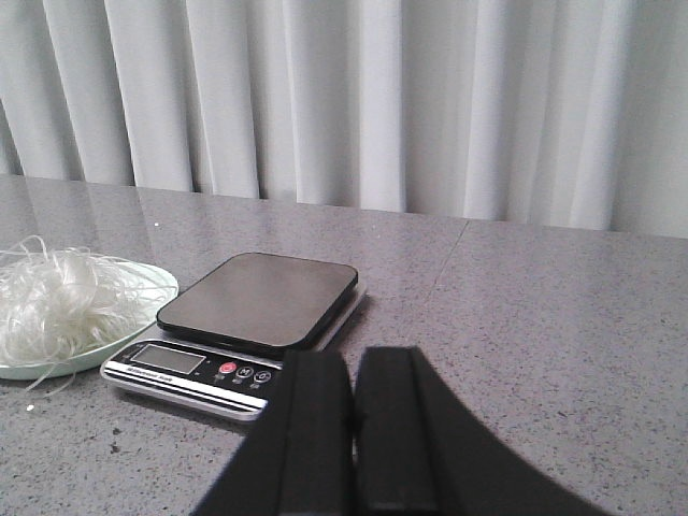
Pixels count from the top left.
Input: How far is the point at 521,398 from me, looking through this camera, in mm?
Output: 377 millimetres
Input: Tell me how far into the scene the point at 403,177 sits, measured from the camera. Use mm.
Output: 734 millimetres
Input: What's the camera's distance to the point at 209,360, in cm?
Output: 39 centimetres
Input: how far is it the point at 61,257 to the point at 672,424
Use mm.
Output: 473 millimetres
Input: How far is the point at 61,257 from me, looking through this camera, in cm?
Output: 45 centimetres
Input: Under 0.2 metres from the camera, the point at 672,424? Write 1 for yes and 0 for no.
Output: 0
